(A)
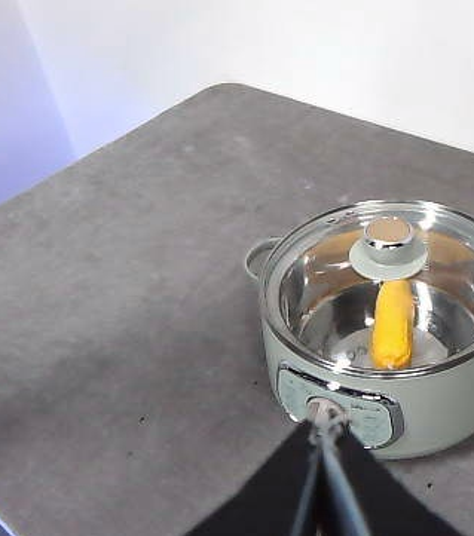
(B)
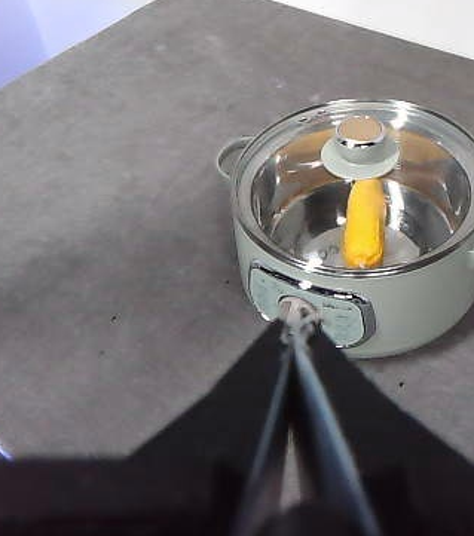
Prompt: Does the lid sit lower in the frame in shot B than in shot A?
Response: No.

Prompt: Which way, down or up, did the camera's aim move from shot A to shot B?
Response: Down.

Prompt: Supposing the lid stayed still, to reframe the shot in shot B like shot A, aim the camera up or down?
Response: Up.

